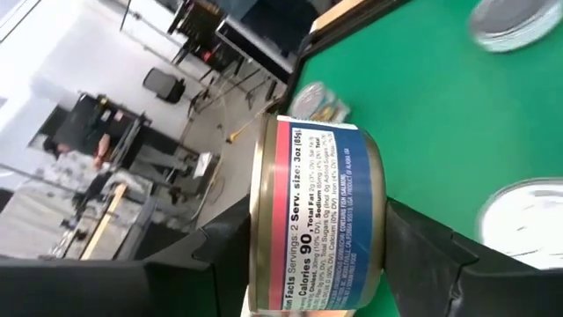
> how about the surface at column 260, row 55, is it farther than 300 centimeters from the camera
No
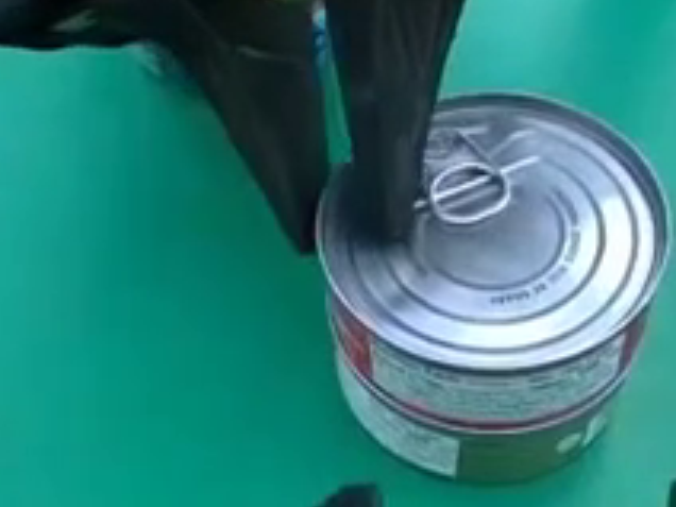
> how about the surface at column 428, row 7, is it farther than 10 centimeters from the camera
Yes
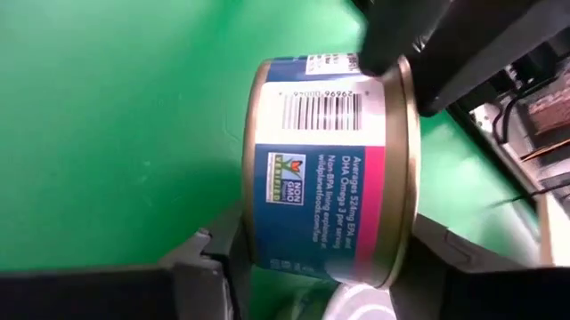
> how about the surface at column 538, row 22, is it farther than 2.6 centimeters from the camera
Yes
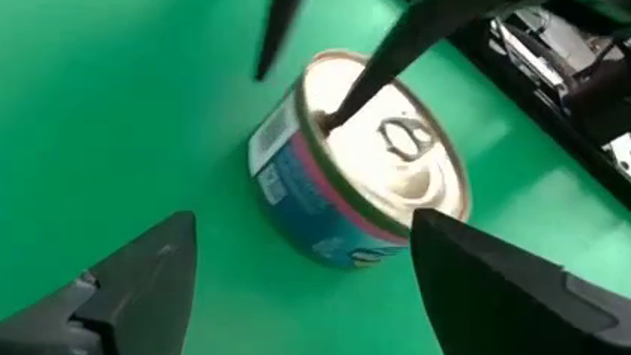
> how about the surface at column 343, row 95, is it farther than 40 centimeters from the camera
No
